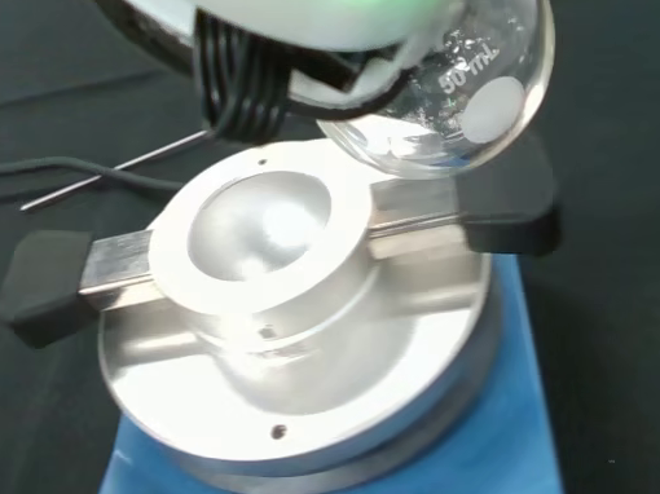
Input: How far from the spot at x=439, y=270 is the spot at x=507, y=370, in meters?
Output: 0.042 m
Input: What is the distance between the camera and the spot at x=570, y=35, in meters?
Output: 0.486 m
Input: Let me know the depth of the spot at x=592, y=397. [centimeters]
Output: 31.6 cm
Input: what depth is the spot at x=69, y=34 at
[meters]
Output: 0.683 m
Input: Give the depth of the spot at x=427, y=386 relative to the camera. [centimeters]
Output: 23.8 cm
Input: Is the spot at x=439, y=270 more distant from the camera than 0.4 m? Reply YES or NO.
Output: NO
